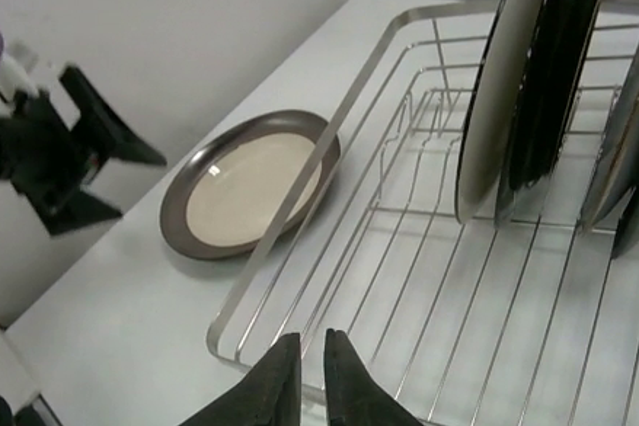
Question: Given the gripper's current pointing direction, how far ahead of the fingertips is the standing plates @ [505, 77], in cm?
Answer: 23.5 centimeters

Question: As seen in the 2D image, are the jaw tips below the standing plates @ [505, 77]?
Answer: yes

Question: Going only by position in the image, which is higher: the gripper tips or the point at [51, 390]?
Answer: the gripper tips

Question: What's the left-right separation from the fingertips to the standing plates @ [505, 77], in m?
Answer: 0.112 meters right

